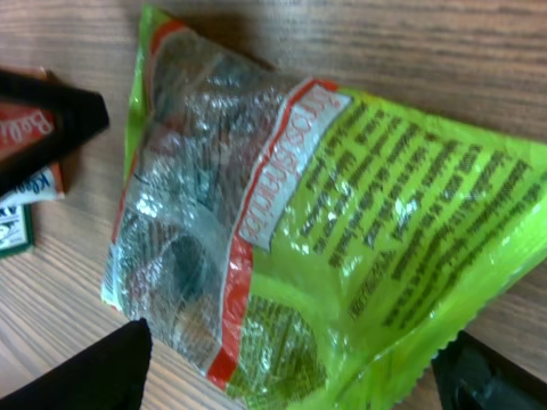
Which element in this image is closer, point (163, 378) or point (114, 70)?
point (114, 70)

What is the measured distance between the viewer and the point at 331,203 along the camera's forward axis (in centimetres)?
9.2

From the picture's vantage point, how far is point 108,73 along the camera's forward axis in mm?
181

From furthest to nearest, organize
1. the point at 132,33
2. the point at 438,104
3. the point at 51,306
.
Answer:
1. the point at 51,306
2. the point at 132,33
3. the point at 438,104

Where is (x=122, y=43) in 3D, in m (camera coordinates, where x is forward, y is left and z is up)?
(0.171, 0.069, 0.074)

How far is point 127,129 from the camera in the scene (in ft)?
0.56

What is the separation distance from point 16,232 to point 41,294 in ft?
0.17

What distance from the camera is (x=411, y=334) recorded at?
0.09 metres

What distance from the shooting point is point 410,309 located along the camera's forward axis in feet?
0.28

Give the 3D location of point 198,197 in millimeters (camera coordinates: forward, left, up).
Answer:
(121, 24, 2)

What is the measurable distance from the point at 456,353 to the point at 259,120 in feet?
0.25

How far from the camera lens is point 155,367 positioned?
212mm

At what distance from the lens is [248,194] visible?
105mm

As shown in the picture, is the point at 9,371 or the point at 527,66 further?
the point at 9,371

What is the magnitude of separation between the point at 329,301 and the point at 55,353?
269 millimetres

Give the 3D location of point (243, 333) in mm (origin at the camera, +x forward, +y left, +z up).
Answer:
(112, 9, -39)

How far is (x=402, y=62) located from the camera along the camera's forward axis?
0.11 meters

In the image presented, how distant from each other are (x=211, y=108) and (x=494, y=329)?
110 millimetres

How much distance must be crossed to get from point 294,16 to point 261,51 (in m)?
0.02

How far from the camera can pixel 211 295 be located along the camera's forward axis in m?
0.12

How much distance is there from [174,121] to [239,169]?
0.118 feet

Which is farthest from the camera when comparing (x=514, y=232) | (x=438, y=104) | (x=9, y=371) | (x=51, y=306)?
(x=9, y=371)

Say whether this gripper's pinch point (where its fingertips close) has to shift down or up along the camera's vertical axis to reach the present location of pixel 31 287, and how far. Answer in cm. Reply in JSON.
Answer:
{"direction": "down", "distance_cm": 2.6}

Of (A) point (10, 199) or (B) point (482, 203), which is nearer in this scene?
(B) point (482, 203)

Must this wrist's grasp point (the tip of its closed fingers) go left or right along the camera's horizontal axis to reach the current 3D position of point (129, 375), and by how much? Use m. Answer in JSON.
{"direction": "left", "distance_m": 0.037}

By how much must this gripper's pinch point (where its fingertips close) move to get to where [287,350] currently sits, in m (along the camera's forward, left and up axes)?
(0.010, 0.000, -0.007)

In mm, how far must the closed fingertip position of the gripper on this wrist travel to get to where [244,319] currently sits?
21
